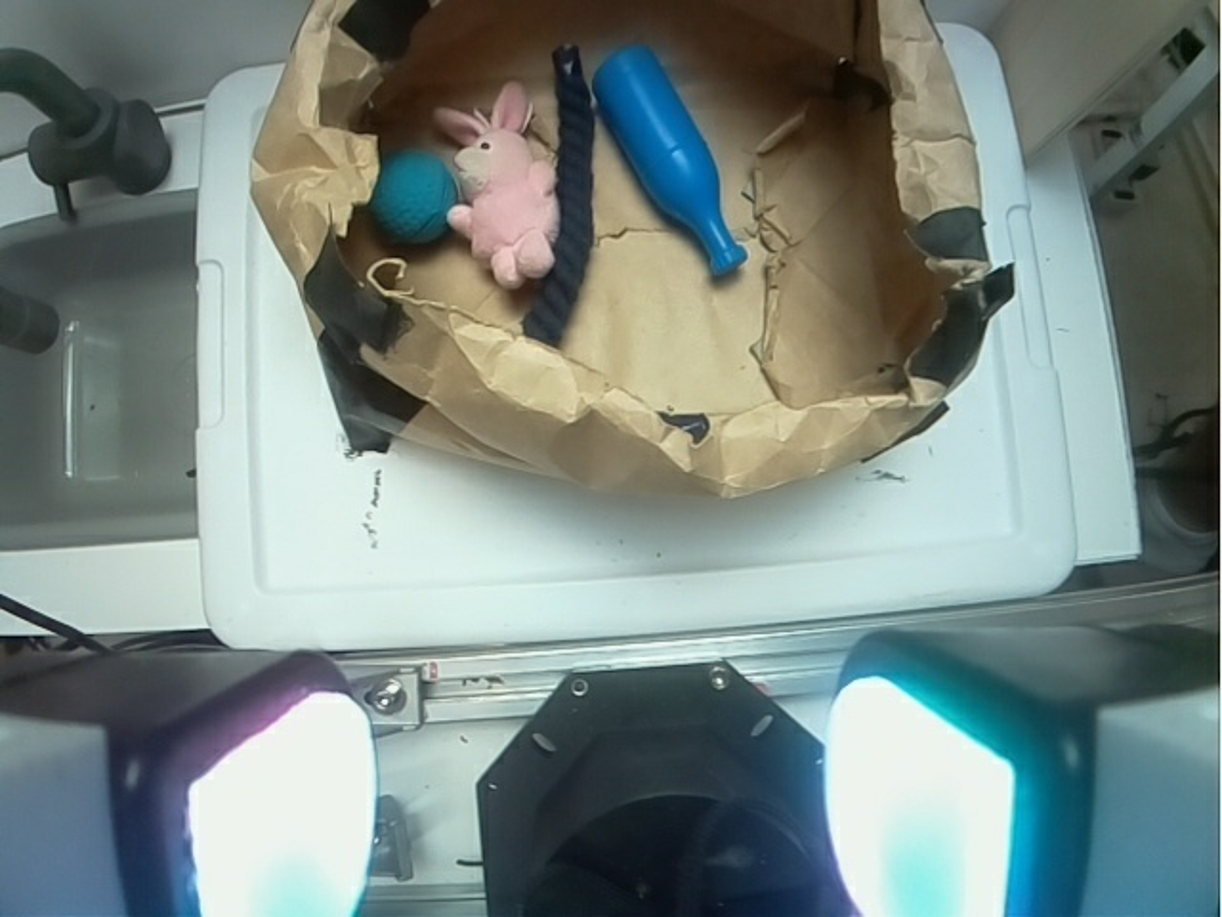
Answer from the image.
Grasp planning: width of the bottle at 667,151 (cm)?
3.4 cm.
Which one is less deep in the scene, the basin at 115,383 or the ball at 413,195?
The ball.
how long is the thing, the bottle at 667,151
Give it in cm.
11.3 cm.
